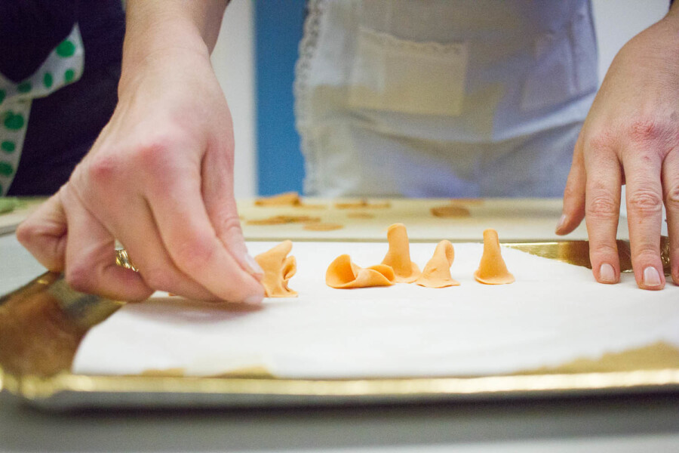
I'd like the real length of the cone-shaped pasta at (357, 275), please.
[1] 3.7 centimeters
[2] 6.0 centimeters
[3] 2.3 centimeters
1
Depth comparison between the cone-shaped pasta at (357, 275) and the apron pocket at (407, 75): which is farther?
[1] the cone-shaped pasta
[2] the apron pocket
2
